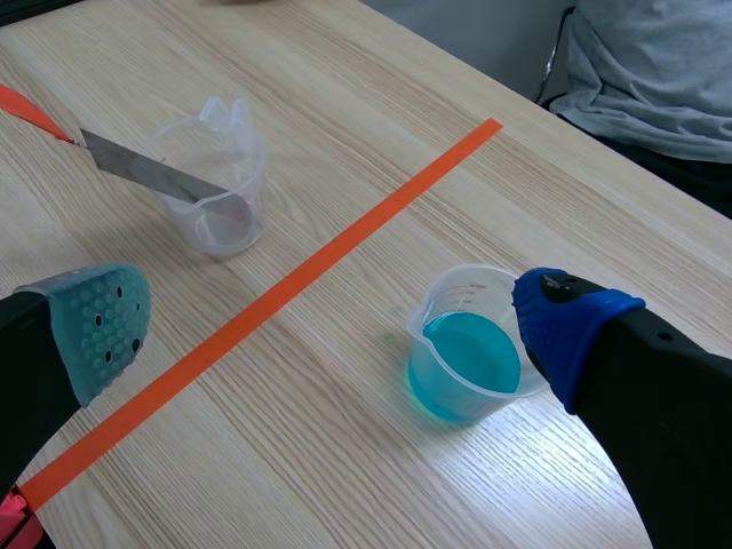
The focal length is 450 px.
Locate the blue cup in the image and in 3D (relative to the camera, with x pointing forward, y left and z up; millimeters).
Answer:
(462, 360), at (338, -68, -67)

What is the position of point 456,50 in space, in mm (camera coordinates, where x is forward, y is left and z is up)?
(963, -182, 480)

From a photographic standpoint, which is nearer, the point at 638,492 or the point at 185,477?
the point at 638,492

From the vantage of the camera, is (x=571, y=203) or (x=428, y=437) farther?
(x=571, y=203)

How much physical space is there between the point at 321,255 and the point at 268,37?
0.33m

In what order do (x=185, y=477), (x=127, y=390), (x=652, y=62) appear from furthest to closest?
(x=652, y=62) > (x=127, y=390) > (x=185, y=477)

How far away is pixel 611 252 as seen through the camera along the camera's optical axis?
424 mm

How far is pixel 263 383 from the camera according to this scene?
0.34 metres

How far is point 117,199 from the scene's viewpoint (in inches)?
16.29

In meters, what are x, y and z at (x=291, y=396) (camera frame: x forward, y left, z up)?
(0.333, 0.061, -0.092)

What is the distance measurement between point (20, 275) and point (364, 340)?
0.955 ft

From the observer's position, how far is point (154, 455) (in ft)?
1.00

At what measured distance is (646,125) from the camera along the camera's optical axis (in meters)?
0.70

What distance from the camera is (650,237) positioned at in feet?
1.44

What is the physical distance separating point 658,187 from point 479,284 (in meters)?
0.30

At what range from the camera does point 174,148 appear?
35.7cm

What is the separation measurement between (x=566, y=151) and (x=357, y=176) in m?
0.24

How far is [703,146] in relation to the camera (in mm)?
683
